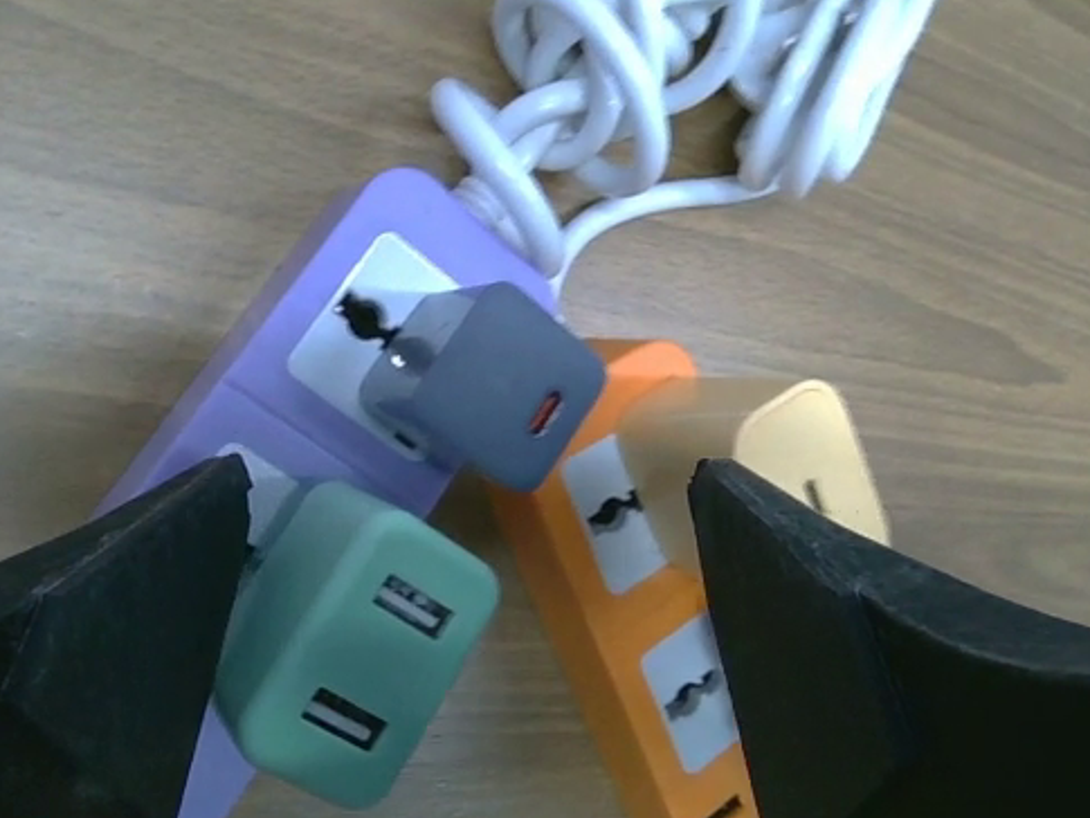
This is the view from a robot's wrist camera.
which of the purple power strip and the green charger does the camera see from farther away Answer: the purple power strip
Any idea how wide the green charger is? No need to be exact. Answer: roughly 4 cm
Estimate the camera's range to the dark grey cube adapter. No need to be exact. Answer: roughly 14 cm
